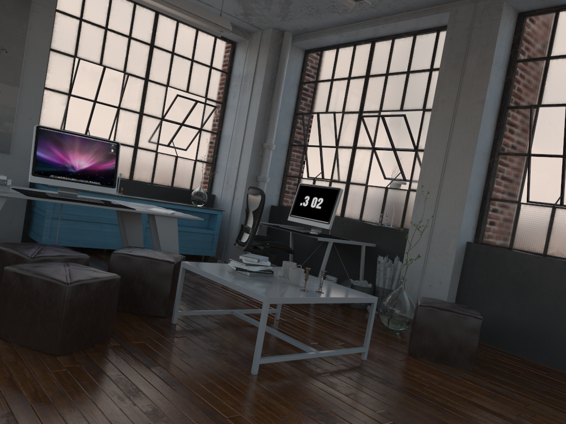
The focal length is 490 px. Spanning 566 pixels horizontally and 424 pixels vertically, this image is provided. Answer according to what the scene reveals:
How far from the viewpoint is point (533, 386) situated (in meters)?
3.45

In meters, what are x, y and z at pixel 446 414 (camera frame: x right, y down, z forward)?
(0.88, 1.02, 2.64)

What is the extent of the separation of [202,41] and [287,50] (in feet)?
4.07

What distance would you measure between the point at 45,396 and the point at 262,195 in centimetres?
319

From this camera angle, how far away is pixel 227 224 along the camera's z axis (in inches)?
273

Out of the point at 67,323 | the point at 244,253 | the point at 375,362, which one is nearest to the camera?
the point at 67,323

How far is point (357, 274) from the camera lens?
5.74 meters

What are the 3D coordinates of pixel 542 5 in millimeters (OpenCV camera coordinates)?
(2393, -2029, 4517)

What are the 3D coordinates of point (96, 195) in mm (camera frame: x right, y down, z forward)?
(-2104, -338, 5525)

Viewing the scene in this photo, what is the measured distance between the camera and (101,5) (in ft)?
19.6

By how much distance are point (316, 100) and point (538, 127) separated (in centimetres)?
310

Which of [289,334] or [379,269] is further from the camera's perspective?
[379,269]

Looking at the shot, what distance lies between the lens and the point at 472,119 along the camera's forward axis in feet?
15.3

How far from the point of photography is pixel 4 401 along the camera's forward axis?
6.44 ft

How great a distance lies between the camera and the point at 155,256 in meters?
3.57

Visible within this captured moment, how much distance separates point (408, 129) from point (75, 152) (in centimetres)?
338

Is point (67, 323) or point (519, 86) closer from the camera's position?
point (67, 323)

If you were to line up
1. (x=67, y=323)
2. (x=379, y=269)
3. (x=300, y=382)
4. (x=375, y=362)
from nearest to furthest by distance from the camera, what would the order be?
1. (x=67, y=323)
2. (x=300, y=382)
3. (x=375, y=362)
4. (x=379, y=269)

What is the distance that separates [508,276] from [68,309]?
3.68m

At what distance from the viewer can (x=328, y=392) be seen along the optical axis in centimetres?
267

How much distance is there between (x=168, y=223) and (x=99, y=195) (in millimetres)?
1569

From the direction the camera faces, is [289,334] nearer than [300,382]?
No

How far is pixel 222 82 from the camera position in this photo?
721 cm
